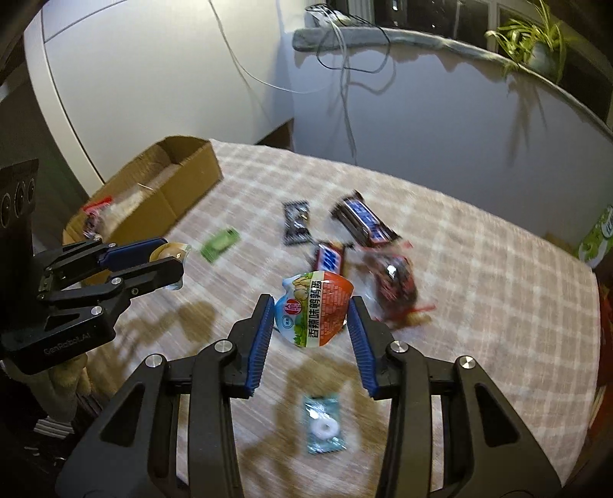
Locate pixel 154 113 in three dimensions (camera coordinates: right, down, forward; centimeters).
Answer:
(-31.0, -26.1, 35.1)

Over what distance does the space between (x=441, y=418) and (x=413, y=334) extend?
78mm

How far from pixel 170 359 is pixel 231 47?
63.9 centimetres

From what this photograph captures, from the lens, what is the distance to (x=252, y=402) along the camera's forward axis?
148 mm

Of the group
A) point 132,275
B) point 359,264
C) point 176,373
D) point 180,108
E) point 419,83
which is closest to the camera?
point 176,373

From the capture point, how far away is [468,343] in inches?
6.07

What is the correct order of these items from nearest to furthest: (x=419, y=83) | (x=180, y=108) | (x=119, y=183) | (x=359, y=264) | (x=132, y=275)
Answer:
(x=132, y=275) < (x=359, y=264) < (x=119, y=183) < (x=180, y=108) < (x=419, y=83)

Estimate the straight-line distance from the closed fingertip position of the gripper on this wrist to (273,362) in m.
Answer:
0.077

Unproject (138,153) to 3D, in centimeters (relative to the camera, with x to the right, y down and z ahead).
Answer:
(-34.0, -17.9, 36.0)

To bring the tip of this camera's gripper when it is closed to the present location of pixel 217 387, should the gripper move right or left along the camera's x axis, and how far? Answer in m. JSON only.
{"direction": "left", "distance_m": 0.027}

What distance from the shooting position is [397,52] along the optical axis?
16.45 inches

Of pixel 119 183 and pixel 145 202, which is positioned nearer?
pixel 145 202

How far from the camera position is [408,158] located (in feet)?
2.084

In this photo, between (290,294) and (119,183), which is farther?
(119,183)

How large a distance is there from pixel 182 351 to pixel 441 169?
0.730 meters

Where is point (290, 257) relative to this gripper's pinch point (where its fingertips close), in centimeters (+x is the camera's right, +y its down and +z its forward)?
(-1.8, -2.1, 10.2)

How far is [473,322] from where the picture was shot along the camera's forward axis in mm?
165

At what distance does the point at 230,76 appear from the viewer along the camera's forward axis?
46.1 cm

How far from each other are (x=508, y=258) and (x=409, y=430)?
255 mm

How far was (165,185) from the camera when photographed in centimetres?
24.3

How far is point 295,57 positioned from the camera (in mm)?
562

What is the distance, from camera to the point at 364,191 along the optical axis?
0.279m

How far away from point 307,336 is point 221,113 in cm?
57.9

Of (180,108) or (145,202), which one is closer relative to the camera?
(145,202)

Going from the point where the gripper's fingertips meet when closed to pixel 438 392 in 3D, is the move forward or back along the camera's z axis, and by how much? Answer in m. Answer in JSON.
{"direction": "back", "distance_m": 0.068}

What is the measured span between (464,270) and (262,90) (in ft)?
2.193

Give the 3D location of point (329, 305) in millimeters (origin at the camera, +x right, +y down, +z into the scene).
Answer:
(11, 31, 113)
